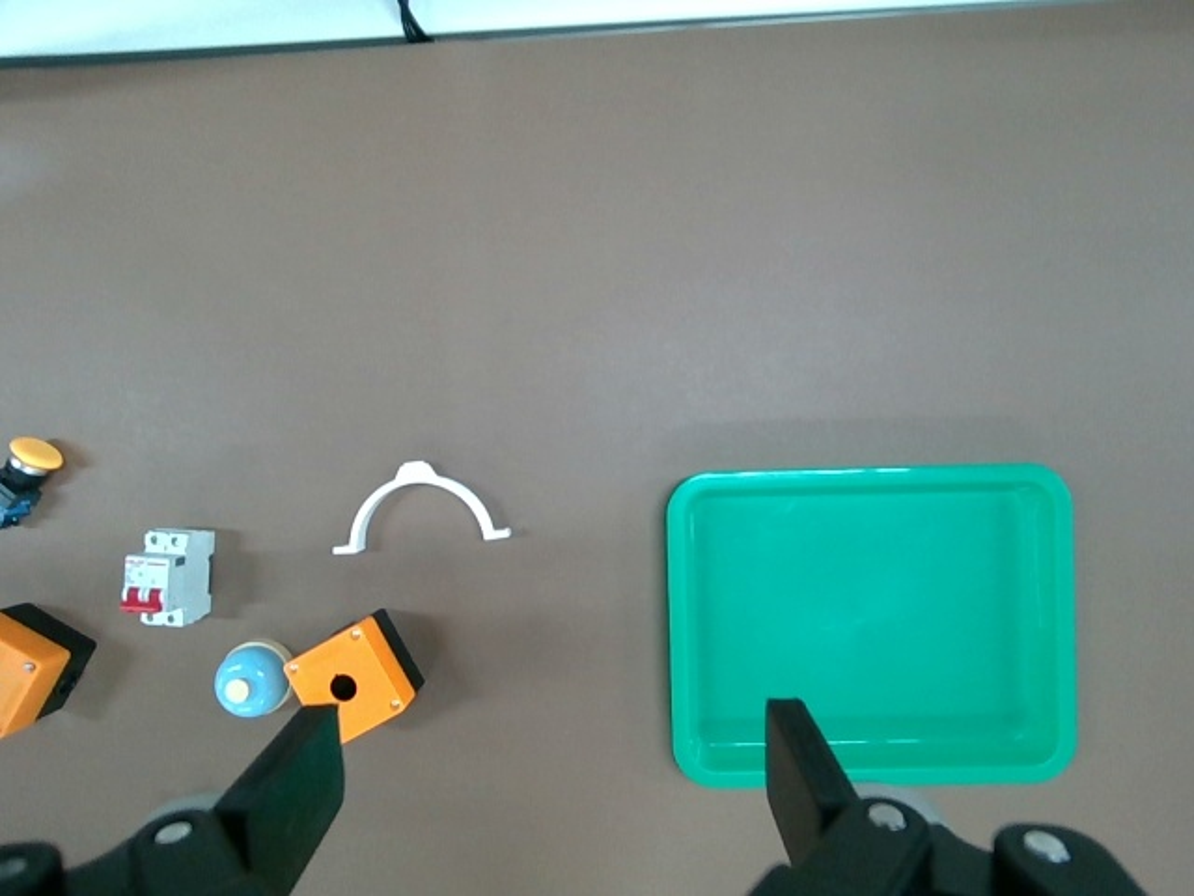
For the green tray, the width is 33 cm.
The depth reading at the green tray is 62 cm.
